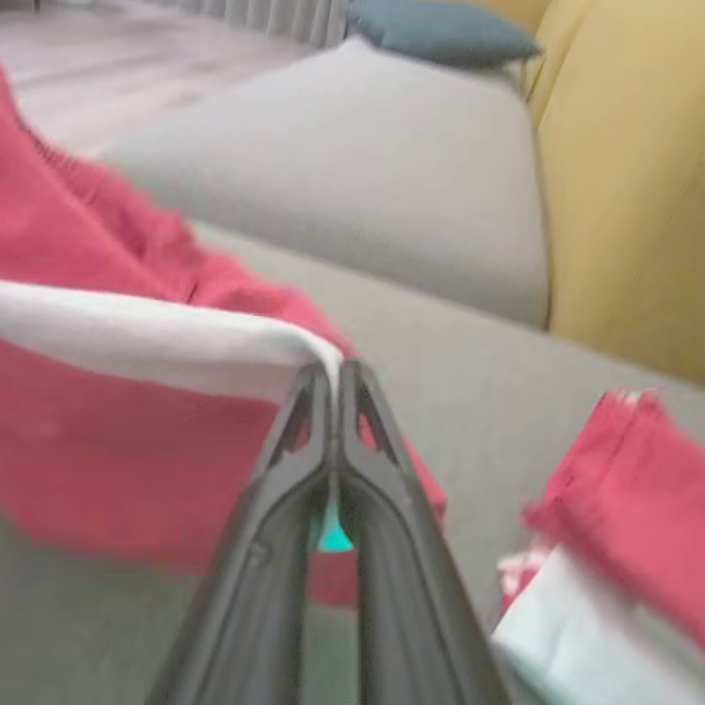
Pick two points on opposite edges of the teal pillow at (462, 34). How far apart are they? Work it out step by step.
Real size: about 57.0 cm
Edge pixels: (346, 15), (539, 47)
Apparent size = sqrt((539 - 346)^2 + (47 - 15)^2) = 196 px
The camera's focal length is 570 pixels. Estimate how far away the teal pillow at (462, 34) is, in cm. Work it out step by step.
Distance from the camera = focal length * real size / apparent size = 570 * 57.0 / 196 = 165.8 cm
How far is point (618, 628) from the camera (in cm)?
21.2
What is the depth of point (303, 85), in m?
0.97
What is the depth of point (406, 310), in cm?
41.5
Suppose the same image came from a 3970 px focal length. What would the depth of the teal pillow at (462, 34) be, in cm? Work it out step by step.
Distance from the camera = focal length * real size / apparent size = 3970 * 57.0 / 196 = 1154.5 cm
